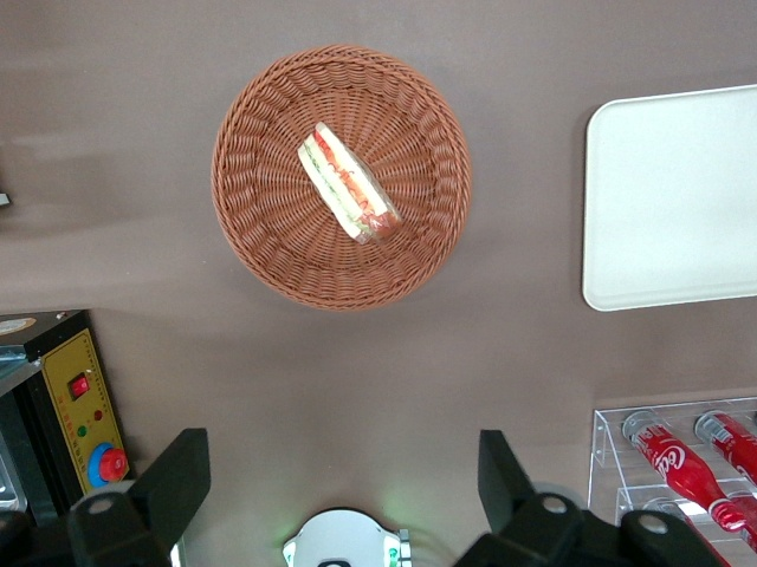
Operator: Imagine wiping the image blank with a sideways stroke beginning at the left border. Does the cream tray at column 675, row 200 vanish ahead of the centre point?
Robot: no
Operator: Is the cream tray at column 675, row 200 closer to the left or right edge of the photo?
Robot: right
Operator: If this photo were flipped upside down, would the sandwich at column 347, row 186 appear above the red button at column 79, row 386?
Robot: no
Operator: In photo terms, if a rope tied to the red button at column 79, row 386 is pulled rightwards, does the red button at column 79, row 386 move away from the centre or toward the centre?
Robot: toward the centre
Operator: Which vertical edge of the picture, right or left, is nearest to the round reddish-brown basket at column 261, row 225?
Robot: left
Operator: With left and right reversed by mistake, which of the red button at column 79, row 386 or the sandwich at column 347, row 186 would be picked as 'the one on the left'?
Robot: the sandwich
